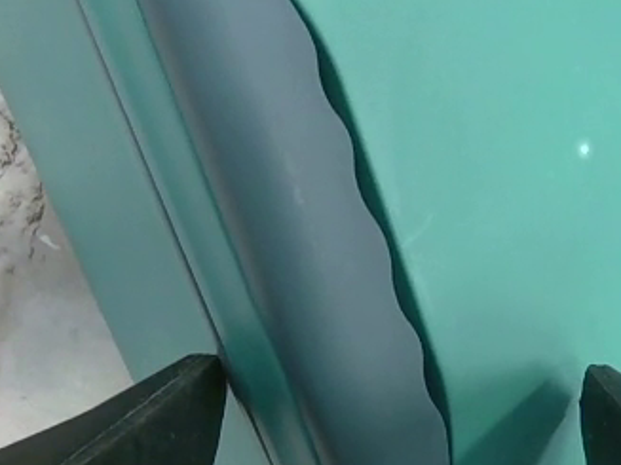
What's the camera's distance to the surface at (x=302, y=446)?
125 mm
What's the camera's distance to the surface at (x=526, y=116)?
141 mm
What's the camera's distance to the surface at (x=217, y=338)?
140 mm
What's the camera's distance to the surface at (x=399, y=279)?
127 mm
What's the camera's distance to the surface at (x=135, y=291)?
183 mm
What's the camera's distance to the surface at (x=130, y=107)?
129 mm
